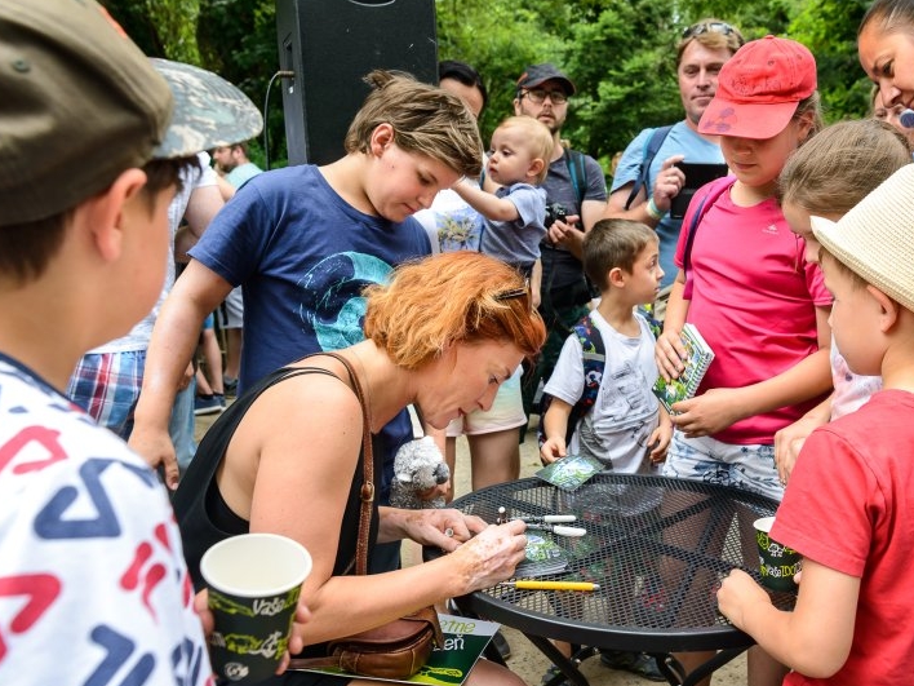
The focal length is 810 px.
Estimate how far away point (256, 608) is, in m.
1.07
